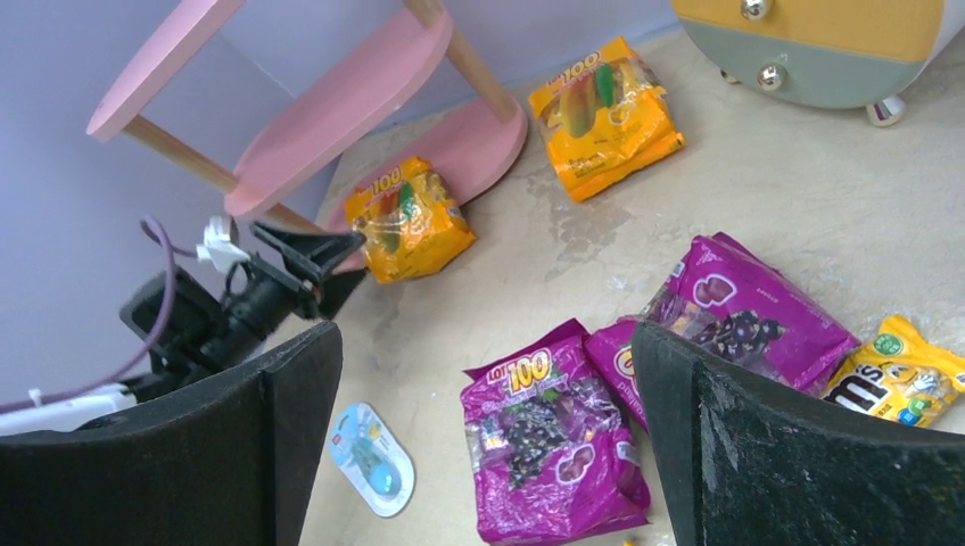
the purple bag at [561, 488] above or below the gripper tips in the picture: below
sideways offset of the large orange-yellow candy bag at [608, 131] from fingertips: 0.12 metres to the right
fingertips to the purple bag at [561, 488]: 0.28 metres
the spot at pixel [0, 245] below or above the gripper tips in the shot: above
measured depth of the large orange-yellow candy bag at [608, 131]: 0.52 metres
